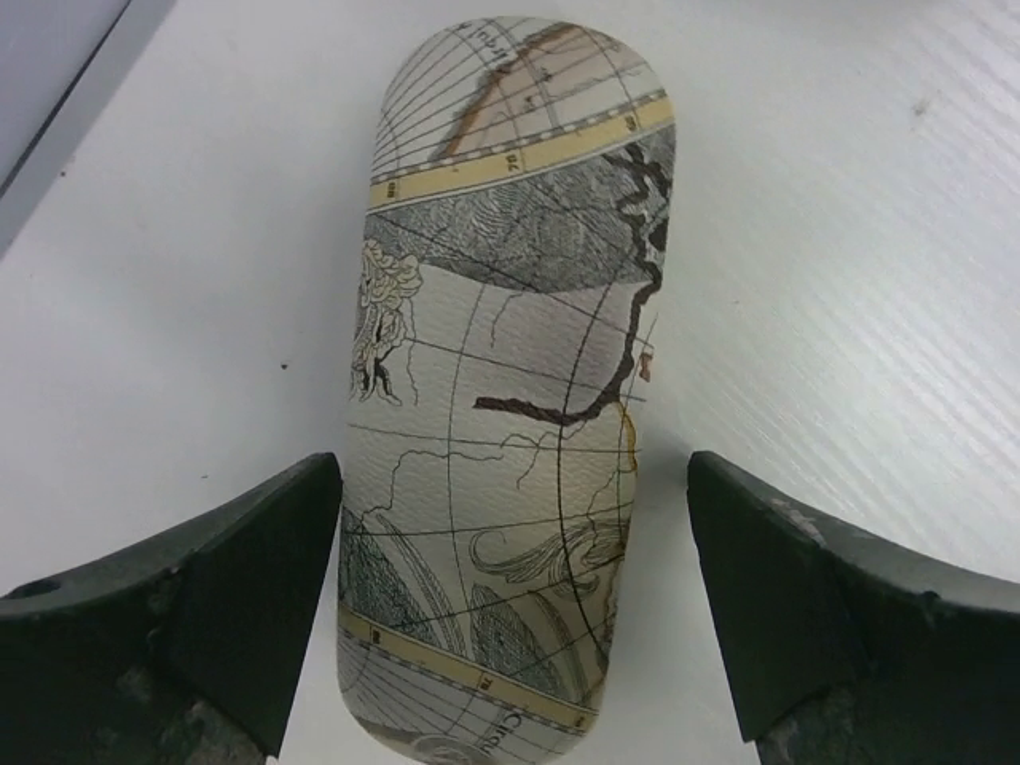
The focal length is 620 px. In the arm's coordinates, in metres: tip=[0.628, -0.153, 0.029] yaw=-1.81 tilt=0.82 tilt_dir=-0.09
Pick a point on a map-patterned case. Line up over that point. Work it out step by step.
Map-patterned case: at (518, 222)
Spot straight below the gripper: (509, 461)
Gap right in the picture ≈ 0.008 m
Gap up in the picture ≈ 0.050 m
Picture right, in the arm's axes = (cos(yaw), sin(yaw)) = (cos(-1.81), sin(-1.81)) = (-0.237, -0.972)
Picture up, in the arm's axes = (-sin(yaw), cos(yaw)) = (0.972, -0.237)
Move = gap right × picture right + gap up × picture up = 0.008 × (-0.237, -0.972) + 0.050 × (0.972, -0.237) = (0.047, -0.020) m
Target = tip + move = (0.628, -0.153) + (0.047, -0.020) = (0.675, -0.173) m
Length of the move = √(0.047² + (-0.020)²) = 0.051 m
Already lined up (within 0.02 m)? 0.051 ≥ 0.02, so no
